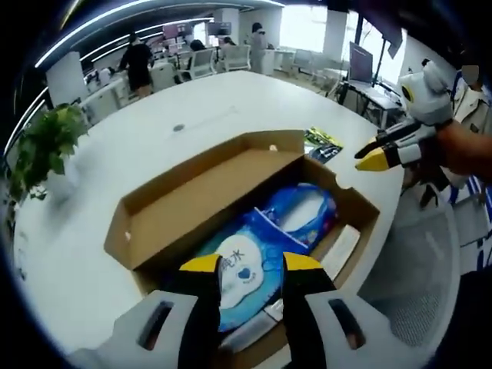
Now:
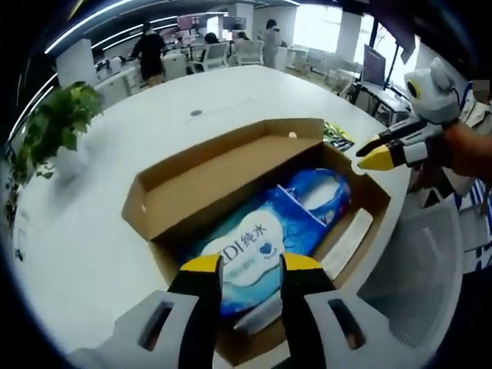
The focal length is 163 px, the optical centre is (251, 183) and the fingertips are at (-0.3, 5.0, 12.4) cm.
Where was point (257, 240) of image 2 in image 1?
[235, 265]
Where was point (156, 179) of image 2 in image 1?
[140, 203]
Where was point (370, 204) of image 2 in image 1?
[357, 220]
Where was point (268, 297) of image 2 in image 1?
[251, 318]
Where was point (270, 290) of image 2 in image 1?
[252, 311]
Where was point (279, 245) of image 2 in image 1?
[258, 270]
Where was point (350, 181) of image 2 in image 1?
[335, 196]
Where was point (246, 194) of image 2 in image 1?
[221, 220]
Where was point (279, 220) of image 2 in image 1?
[257, 244]
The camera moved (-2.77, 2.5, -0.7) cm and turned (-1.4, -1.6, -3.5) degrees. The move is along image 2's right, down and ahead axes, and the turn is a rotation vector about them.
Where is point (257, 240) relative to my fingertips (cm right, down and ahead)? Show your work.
Match in image 1: (235, 265)
Lens distortion: too large to triangulate
Depth by eye ~ 19.0 cm
Right of the camera ~ 0.7 cm
Down from the camera ~ 6.9 cm
From the fingertips = (right, down, depth) - fingertips = (0.7, 6.9, 19.0) - (-0.3, 5.0, 12.4) = (1.0, 1.9, 6.6) cm
Is that point where the fingertips would close? no
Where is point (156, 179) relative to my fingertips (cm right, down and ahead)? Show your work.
Match in image 1: (140, 203)
Lens distortion: too large to triangulate
Depth by eye ~ 25.7 cm
Right of the camera ~ -17.2 cm
Down from the camera ~ -0.8 cm
From the fingertips = (right, down, depth) - fingertips = (-17.2, -0.8, 25.7) - (-0.3, 5.0, 12.4) = (-16.9, -5.8, 13.3) cm
Is that point where the fingertips would close? no
